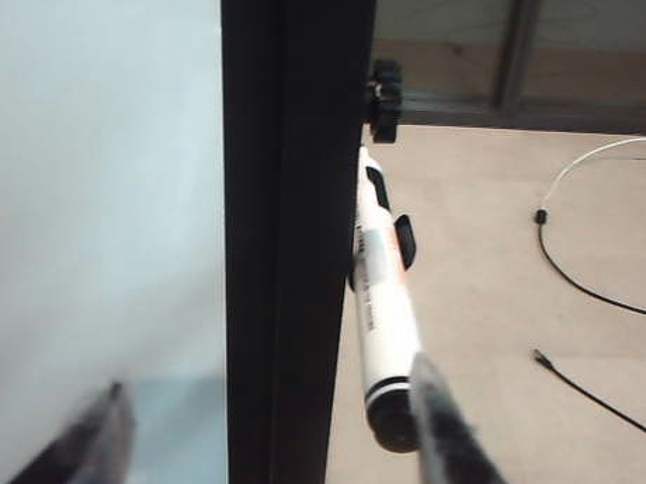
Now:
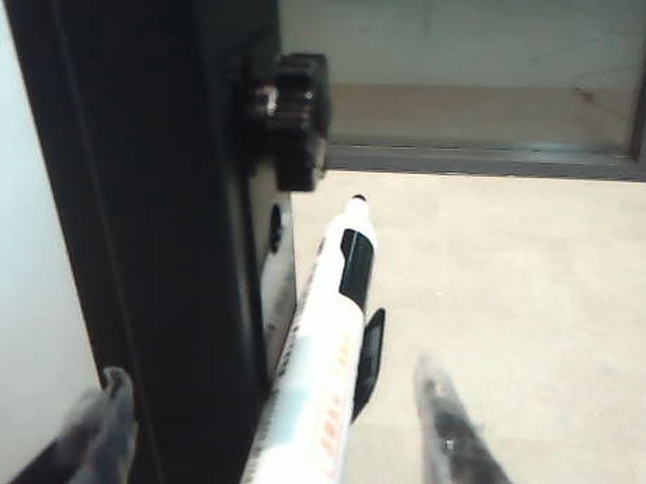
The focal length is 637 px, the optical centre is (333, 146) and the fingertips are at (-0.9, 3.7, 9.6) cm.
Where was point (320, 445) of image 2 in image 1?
[400, 282]
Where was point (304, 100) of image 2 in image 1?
[395, 91]
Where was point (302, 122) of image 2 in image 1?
[396, 106]
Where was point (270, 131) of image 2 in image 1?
[380, 110]
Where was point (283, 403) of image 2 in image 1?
[374, 263]
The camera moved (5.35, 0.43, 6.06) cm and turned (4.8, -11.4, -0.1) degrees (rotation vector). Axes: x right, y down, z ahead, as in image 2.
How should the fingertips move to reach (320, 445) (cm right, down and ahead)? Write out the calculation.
Same point in image 1: (400, 282)
Lens distortion: small
Without the rotation = (400, 282) rotated by (-4.8, 11.4, 0.1) degrees = (536, 347)
Parallax in x = 536 - 320 = 216 px
Pixels from centre = 536 - 333 = 203 px
Depth = (focal length * move right - pixels from centre * move ahead) / parallax = (637 * 5.35 - 203 * 6.06) / 216 = (3407.95 - 1230.18) / 216 = 2177.77 / 216 = 10.1 cm
Right of the camera = (x - centre x) * depth / focal length = (320 - 333) * 10.1 / 637 = -0.2 cm
Down from the camera = (y - centre y) * depth / focal length = (445 - 146) * 10.1 / 637 = 4.7 cm
Offset = (right, down, depth) - fingertips = (-0.2, 4.7, 10.1) - (-0.9, 3.7, 9.6) = (0.7, 1.0, 0.5) cm
Between the fingers? maybe
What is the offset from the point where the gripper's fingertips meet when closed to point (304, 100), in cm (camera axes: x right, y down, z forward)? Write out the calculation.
Same point in image 1: (395, 91)
Lens distortion: small
Without the rotation = (395, 91) rotated by (-4.8, 11.4, 0.1) degrees = (527, 144)
Parallax in x = 527 - 304 = 223 px
Pixels from centre = 527 - 333 = 194 px
Depth = (focal length * move right - pixels from centre * move ahead) / parallax = (637 * 5.35 - 194 * 6.06) / 223 = (3407.95 - 1175.64) / 223 = 2232.31 / 223 = 10.0 cm
Right of the camera = (x - centre x) * depth / focal length = (304 - 333) * 10.0 / 637 = -0.5 cm
Down from the camera = (y - centre y) * depth / focal length = (100 - 146) * 10.0 / 637 = -0.7 cm
Offset = (right, down, depth) - fingertips = (-0.5, -0.7, 10.0) - (-0.9, 3.7, 9.6) = (0.4, -4.4, 0.4) cm
Between the fingers? no
